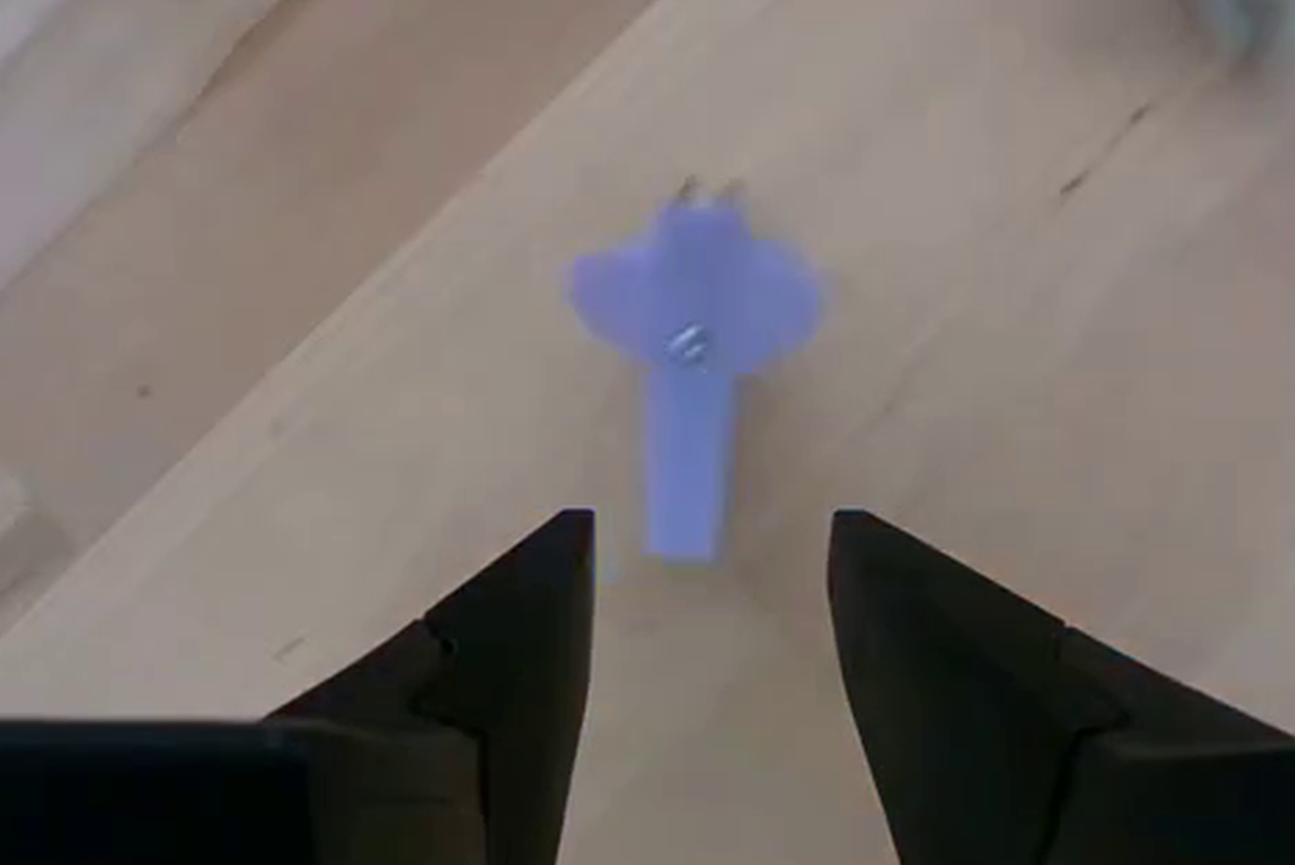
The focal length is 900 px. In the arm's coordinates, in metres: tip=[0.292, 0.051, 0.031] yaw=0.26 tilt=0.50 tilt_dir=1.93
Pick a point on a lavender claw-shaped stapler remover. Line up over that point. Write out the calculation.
Lavender claw-shaped stapler remover: pixel (688, 379)
Where the gripper would land: (703, 545)
Gap right in the image ≈ -0.002 m
Gap up in the image ≈ 0.026 m
Image right, in the arm's axes = (cos(yaw), sin(yaw)) = (cos(0.26), sin(0.26)) = (0.966, 0.257)
Image up, in the arm's axes = (-sin(yaw), cos(yaw)) = (-0.257, 0.966)
Move = gap right × image right + gap up × image up = -0.002 × (0.966, 0.257) + 0.026 × (-0.257, 0.966) = (-0.009, 0.025) m
Target = tip + move = (0.292, 0.051) + (-0.009, 0.025) = (0.283, 0.076) m
Distance to move = √((-0.009)² + 0.025²) = 0.027 m
Lined up already (within 0.02 m)? 0.027 ≥ 0.02, so no
